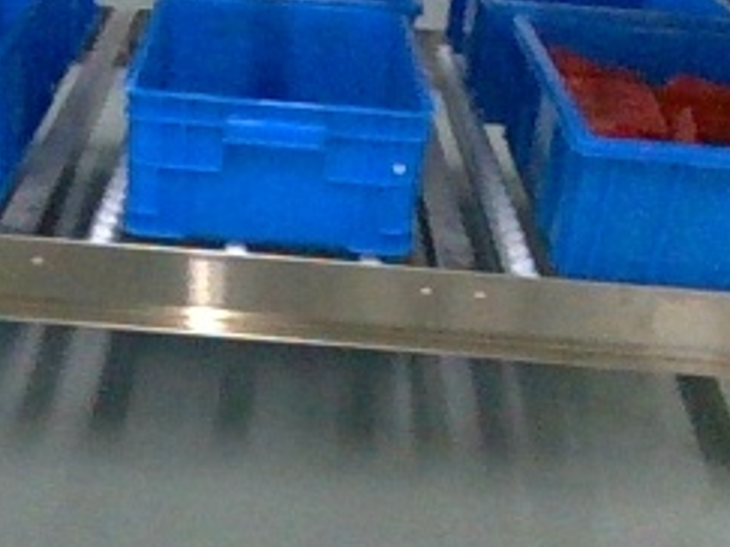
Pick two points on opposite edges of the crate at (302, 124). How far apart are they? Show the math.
Actual span: about 31.4 cm
Endpoints: (131, 113), (427, 133)
Span in pixels = sqrt((427 - 131)^2 + (133 - 113)^2) = 297 px
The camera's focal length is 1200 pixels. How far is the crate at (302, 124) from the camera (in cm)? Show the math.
Distance = focal length * actual span / span in pixels = 1200 * 31.4 / 297 = 126.9 cm
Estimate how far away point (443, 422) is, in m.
1.696
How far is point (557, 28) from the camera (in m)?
1.666
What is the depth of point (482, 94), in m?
1.782
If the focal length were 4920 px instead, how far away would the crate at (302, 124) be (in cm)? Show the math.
Distance = focal length * actual span / span in pixels = 4920 * 31.4 / 297 = 520.2 cm
